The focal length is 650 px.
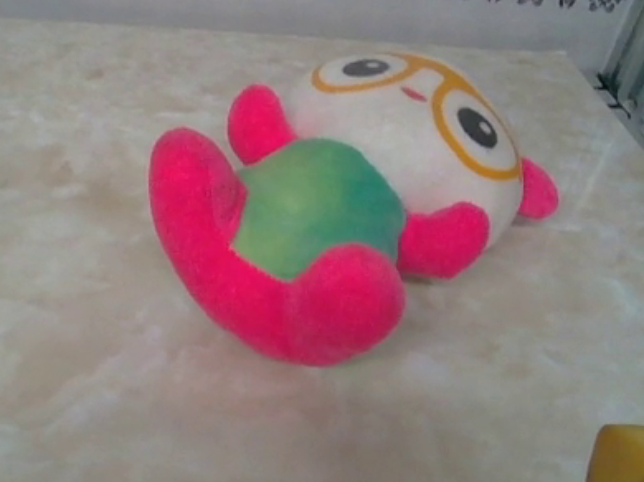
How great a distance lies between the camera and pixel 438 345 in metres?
0.294

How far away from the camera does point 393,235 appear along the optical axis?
0.271 meters

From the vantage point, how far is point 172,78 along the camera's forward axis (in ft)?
1.447

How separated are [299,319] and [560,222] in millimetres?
205

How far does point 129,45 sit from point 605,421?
392 millimetres

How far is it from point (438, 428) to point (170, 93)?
0.918ft

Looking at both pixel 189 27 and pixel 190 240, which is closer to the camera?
pixel 190 240

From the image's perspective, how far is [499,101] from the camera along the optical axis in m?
0.474

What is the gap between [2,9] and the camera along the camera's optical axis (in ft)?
1.609

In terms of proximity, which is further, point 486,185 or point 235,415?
point 486,185

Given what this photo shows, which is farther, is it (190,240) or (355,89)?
(355,89)

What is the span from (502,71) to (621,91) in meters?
0.117

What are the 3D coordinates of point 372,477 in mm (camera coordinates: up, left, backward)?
(-86, -18, -241)

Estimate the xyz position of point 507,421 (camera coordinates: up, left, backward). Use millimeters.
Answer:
(-72, -73, -268)

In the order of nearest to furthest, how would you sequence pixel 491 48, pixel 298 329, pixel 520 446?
1. pixel 298 329
2. pixel 520 446
3. pixel 491 48

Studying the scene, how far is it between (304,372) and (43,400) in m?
0.104

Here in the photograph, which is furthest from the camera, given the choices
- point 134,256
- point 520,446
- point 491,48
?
point 491,48

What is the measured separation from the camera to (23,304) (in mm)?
276

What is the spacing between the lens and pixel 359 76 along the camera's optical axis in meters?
0.309

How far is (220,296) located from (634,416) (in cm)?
17.7

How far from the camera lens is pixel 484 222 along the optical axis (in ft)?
0.875

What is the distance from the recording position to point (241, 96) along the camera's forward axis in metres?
0.295

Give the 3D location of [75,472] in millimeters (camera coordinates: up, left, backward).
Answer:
(-82, 87, -225)
